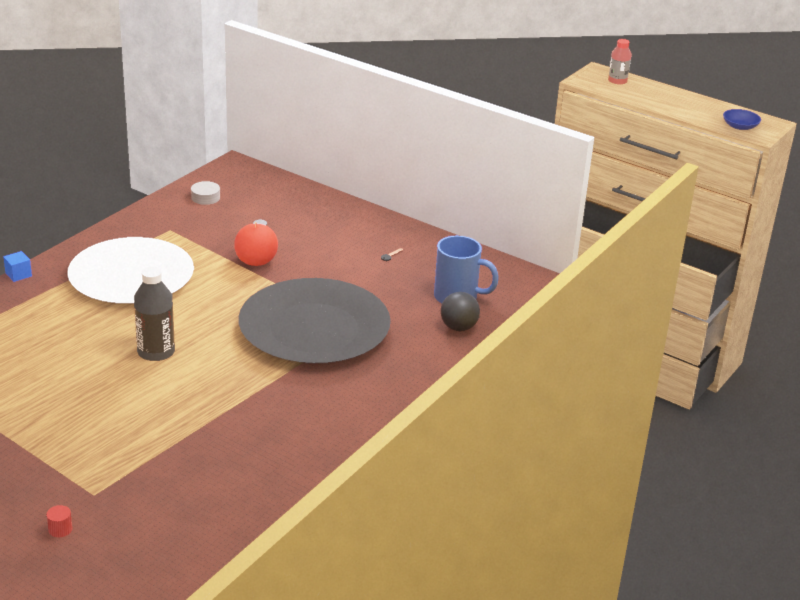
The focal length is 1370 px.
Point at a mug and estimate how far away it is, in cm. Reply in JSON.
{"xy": [460, 268], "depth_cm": 225.5}
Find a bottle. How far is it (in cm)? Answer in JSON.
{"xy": [154, 317], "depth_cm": 208.1}
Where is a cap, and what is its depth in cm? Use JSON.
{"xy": [59, 521], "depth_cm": 177.5}
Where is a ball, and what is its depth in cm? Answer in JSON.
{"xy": [460, 311], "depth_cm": 219.5}
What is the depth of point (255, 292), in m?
2.303
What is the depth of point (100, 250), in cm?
236.7
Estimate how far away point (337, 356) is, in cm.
213.4
